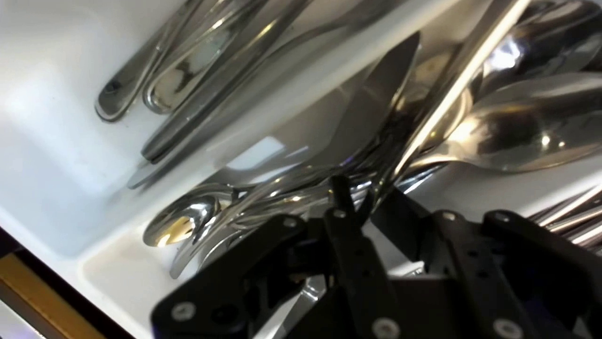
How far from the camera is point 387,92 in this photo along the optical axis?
155 millimetres

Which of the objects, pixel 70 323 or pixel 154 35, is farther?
pixel 70 323

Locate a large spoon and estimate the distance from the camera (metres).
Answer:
[526, 130], 0.147 metres

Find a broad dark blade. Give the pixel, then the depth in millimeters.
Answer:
[379,96], 157 millimeters

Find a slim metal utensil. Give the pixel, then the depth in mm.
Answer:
(441,106), 152 mm

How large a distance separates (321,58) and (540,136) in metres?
0.098

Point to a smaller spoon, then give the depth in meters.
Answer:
(184, 221), 0.188 meters

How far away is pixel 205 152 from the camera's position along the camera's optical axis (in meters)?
0.163

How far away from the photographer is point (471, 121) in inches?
6.22

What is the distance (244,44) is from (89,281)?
0.477 ft

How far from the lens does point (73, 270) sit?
0.177 metres

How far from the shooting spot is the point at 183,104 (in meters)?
0.176

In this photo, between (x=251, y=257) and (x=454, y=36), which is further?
(x=454, y=36)

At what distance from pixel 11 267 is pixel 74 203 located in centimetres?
10.8

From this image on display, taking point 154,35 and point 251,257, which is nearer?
point 251,257

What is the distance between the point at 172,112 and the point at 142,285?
0.341ft

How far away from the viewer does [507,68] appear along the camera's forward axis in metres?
0.151

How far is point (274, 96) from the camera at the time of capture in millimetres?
156

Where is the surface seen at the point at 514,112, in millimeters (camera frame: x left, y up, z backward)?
(-91, 25, -149)

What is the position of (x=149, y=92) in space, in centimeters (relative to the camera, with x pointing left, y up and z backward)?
(7.8, 4.0, -17.5)

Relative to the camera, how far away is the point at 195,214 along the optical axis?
0.187 metres
